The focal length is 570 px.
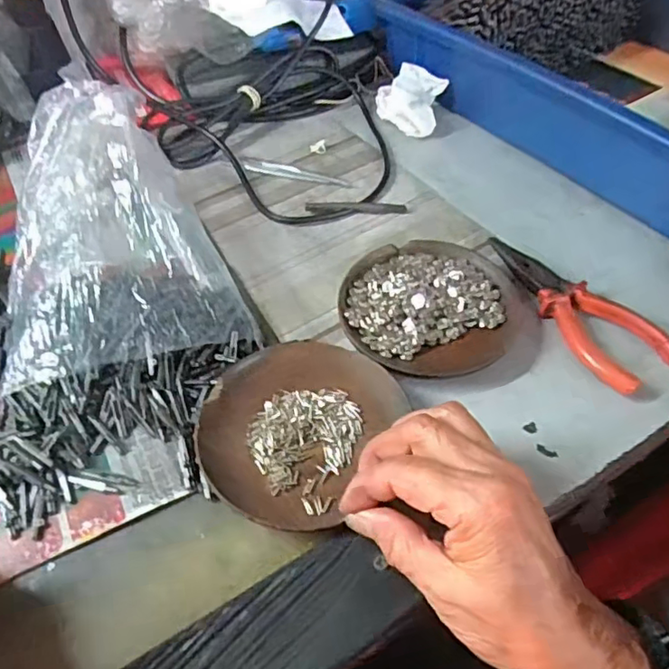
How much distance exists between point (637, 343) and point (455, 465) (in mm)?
185

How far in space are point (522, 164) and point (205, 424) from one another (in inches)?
14.02

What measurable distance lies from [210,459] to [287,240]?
0.197m

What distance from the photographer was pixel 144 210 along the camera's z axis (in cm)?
37.3

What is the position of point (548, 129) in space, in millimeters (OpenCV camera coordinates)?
(179, -171, 479)

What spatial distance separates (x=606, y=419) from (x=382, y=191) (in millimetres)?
249

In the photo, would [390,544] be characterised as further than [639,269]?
No

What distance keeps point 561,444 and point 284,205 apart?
0.277 m

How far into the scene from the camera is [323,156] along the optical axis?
0.508 metres

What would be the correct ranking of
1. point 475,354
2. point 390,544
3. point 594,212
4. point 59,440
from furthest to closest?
point 594,212, point 475,354, point 59,440, point 390,544

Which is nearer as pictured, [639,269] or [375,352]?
[375,352]

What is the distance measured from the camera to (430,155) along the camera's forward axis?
1.659 ft

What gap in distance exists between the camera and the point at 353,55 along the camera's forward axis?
0.584m

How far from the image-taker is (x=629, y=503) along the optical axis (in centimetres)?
50.5

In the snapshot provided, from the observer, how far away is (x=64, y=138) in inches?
15.33

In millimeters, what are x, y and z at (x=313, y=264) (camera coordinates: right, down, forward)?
(-16, -51, 420)

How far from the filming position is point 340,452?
1.017 feet

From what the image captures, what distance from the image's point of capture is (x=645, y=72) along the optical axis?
585 millimetres

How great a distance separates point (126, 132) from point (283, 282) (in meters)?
0.146

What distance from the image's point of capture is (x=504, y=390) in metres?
0.344

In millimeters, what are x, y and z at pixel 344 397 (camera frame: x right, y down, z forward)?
(6, 36, 332)

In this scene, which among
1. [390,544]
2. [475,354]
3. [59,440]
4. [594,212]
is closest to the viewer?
[390,544]
